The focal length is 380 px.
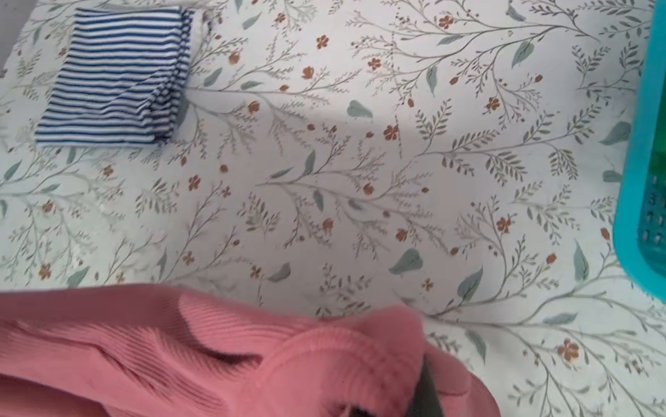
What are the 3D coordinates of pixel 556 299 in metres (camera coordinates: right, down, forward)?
(0.192, 0.073, 0.312)

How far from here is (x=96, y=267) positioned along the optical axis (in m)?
0.502

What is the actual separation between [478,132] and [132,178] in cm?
41.3

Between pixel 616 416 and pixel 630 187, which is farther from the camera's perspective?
pixel 616 416

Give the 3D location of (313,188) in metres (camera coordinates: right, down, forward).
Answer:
(-0.017, -0.022, 0.415)

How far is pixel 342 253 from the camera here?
0.392 m

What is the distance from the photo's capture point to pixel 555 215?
320 mm

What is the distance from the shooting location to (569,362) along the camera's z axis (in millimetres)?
303

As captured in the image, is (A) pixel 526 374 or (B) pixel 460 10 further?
(B) pixel 460 10

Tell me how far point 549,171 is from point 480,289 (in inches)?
4.75

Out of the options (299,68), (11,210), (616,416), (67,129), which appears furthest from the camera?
(11,210)

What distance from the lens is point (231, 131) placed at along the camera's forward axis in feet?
1.536

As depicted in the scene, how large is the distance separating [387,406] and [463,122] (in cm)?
33.6

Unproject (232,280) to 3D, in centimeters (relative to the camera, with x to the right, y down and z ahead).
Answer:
(-9.8, 6.6, 43.2)

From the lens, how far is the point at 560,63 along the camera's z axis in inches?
13.25

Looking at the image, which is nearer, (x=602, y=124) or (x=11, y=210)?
(x=602, y=124)

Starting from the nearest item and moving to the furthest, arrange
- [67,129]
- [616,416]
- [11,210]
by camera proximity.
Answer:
[616,416] → [67,129] → [11,210]

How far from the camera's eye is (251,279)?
425mm

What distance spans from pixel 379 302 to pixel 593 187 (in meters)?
0.219

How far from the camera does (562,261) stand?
0.314 meters

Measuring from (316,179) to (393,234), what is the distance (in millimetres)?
101

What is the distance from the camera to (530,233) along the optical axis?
0.326 meters

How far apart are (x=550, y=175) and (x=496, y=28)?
0.159 meters
